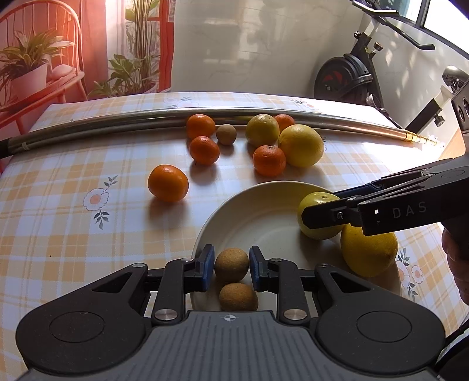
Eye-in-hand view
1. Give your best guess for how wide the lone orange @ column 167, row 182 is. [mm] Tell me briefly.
39 mm, roughly.
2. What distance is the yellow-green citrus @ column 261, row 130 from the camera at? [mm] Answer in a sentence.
It's about 269 mm away.
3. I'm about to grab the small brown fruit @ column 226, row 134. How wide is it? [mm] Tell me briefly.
About 27 mm, judging by the image.
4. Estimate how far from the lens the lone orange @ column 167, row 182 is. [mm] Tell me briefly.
Approximately 193 mm.
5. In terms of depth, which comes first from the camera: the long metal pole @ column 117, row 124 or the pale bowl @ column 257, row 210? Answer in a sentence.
The pale bowl is closer.
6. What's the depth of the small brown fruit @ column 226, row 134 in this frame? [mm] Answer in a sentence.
It's 275 mm away.
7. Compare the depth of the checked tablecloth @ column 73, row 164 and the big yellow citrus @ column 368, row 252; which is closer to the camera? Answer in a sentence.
The big yellow citrus is the nearer one.
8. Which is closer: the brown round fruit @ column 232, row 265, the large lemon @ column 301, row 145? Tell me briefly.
the brown round fruit
